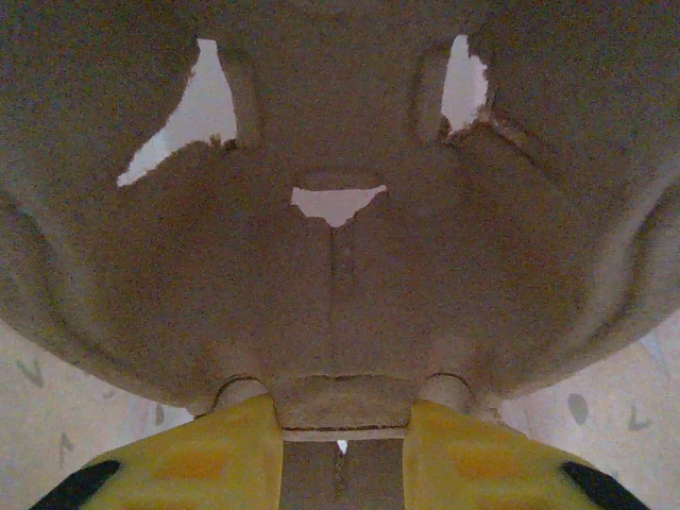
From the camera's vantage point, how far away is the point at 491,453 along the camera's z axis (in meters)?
0.070

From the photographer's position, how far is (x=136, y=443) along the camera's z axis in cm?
7.0

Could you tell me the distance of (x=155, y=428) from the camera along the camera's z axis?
18.7 centimetres

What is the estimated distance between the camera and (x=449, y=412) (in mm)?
82

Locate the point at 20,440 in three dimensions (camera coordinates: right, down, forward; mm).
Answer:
(-151, 86, 196)

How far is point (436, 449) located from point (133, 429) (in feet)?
0.572

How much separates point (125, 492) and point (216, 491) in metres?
0.013

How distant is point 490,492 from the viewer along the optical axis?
57mm

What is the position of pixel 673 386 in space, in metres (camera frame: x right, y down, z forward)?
(0.178, 0.068, 0.221)

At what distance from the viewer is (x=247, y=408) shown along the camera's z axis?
0.084 m

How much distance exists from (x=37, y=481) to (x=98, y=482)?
208 millimetres

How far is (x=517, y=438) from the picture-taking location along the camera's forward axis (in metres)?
0.072

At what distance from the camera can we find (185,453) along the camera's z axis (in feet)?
0.230

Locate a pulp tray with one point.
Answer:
(340, 267)

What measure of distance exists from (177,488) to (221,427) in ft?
0.057
